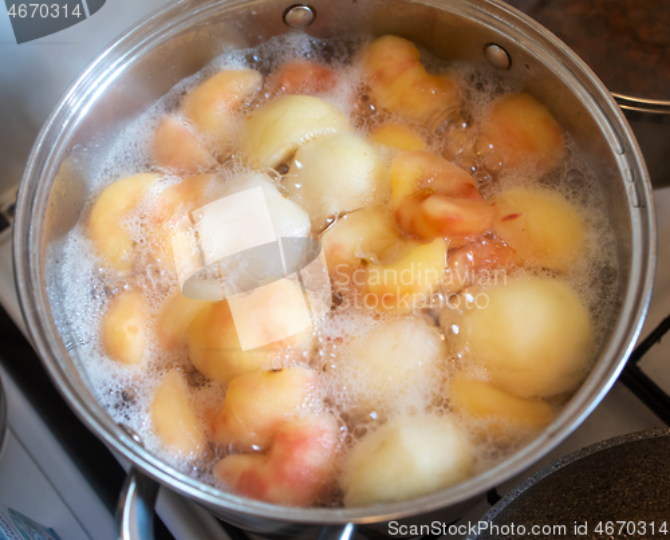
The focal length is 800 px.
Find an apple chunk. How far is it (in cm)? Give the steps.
Pixel: (529, 336)
Edge pixels: (464, 316), (590, 355)
Size in pixels = √((590 − 464)² + (355 − 316)²) = 132 px
True size ≈ 5.6 cm
Depth = focal length × true size ÷ size in pixels = 800 × 5.6 ÷ 132 = 33.9 cm
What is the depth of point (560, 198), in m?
0.374
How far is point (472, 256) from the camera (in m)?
0.360
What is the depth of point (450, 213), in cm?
35.3
